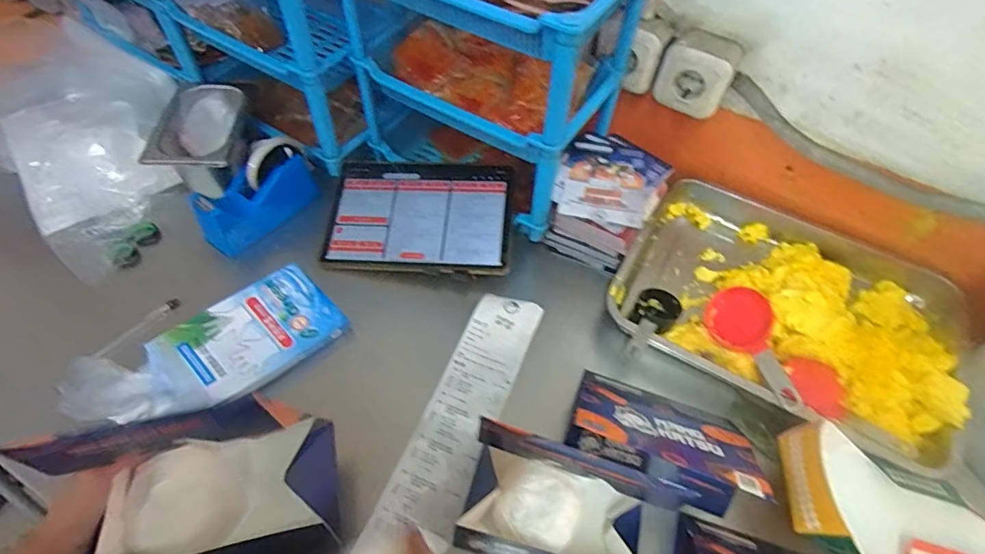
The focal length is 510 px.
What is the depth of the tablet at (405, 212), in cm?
70.0
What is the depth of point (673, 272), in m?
0.608
